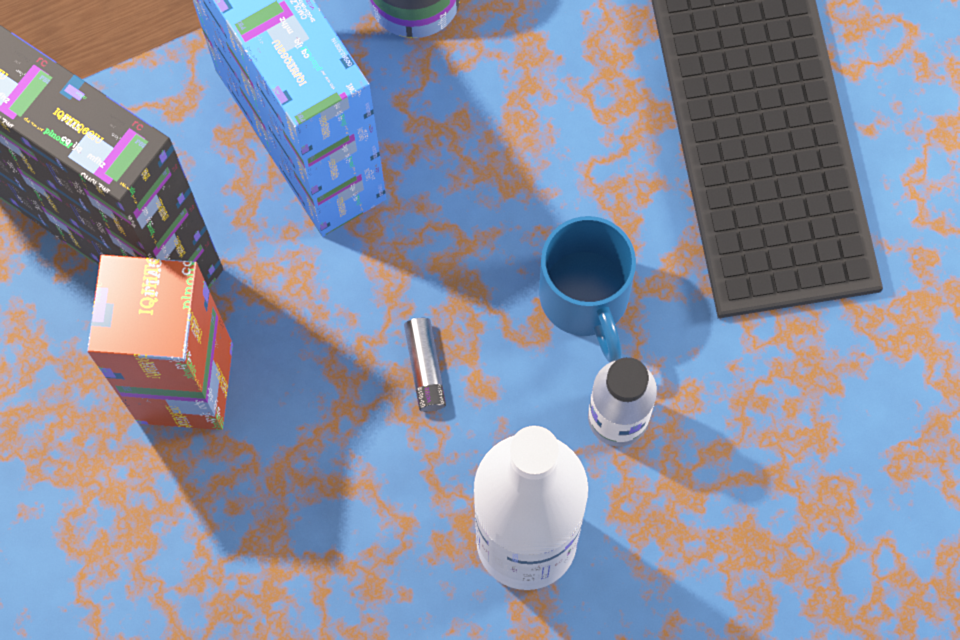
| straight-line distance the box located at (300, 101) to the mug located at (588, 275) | 1.0 ft |
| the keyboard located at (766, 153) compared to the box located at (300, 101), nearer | the box |
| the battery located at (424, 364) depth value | 5.1 ft |
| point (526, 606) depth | 5.0 ft |
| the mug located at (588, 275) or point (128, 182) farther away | the mug located at (588, 275) |
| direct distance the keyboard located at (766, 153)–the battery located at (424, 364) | 1.1 ft |
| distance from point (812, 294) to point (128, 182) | 1.8 ft |
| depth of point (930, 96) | 5.3 ft |
